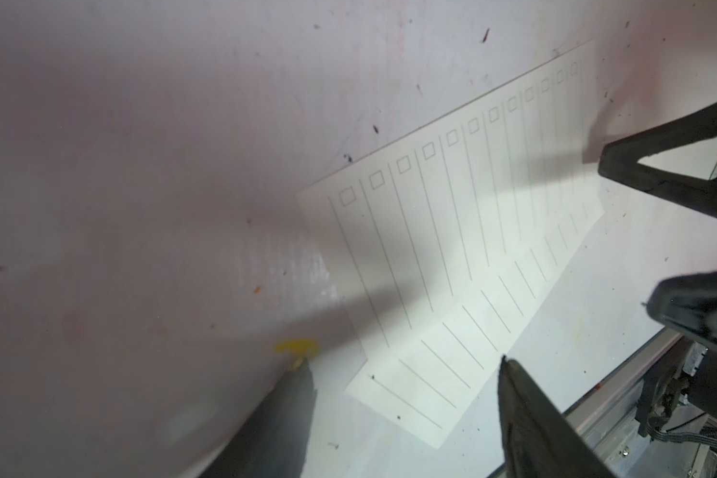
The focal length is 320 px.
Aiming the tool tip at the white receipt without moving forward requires 2 cm to the right and 3 cm up.
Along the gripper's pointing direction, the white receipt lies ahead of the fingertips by 3 cm.
